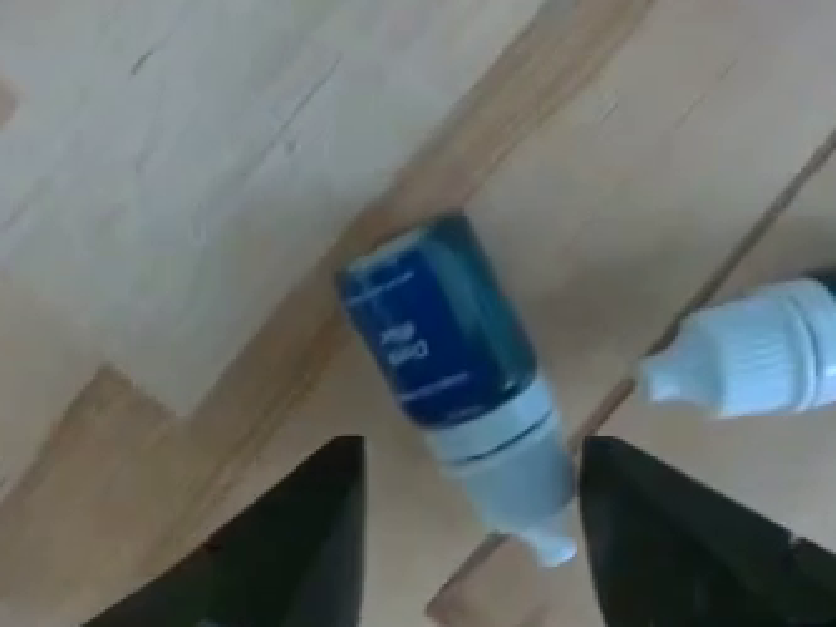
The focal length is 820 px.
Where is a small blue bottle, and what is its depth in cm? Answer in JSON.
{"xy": [435, 322], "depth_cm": 9.7}
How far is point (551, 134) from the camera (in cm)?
11.3
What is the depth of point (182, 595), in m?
0.066
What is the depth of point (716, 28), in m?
0.114
